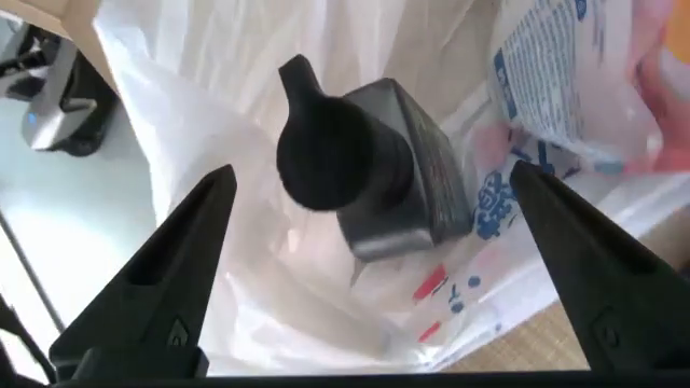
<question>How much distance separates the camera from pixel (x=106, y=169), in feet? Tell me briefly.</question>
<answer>That's 4.8 feet.</answer>
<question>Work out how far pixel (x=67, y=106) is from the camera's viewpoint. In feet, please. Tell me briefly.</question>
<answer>Looks like 4.2 feet.</answer>
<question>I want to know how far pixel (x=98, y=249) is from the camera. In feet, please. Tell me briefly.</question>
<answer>Estimated at 4.6 feet.</answer>
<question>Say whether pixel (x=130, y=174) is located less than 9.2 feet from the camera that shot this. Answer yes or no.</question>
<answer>yes</answer>
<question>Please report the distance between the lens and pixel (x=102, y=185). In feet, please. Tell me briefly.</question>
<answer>It's 4.7 feet away.</answer>
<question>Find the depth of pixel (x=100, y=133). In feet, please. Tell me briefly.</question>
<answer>It's 4.7 feet away.</answer>
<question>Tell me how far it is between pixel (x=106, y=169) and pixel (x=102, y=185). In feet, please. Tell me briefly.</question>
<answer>Estimated: 0.2 feet.</answer>
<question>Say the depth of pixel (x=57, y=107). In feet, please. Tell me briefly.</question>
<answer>I'd estimate 4.2 feet.</answer>
